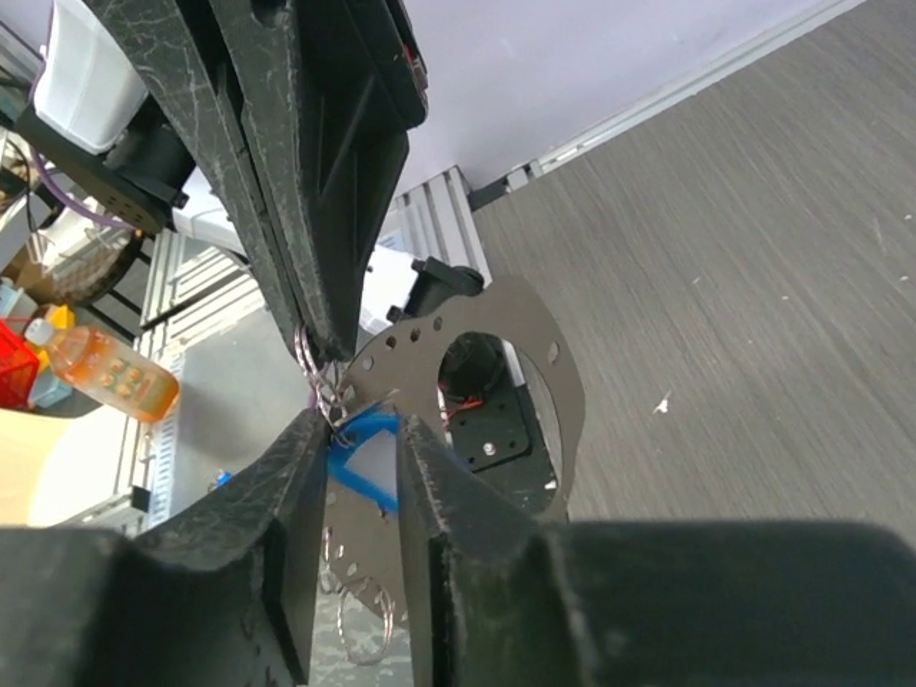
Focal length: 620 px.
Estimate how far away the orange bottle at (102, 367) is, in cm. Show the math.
True size: about 20.4 cm
Edge pixels: (31, 324), (172, 409)
Size in the image = sqrt((172 - 31)^2 + (409 - 324)^2) = 165 px
Distance = focal length * true size / size in the image = 620 * 20.4 / 165 = 76.7 cm
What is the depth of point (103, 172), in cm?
44.2
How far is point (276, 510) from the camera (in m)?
0.087
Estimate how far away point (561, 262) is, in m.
0.623
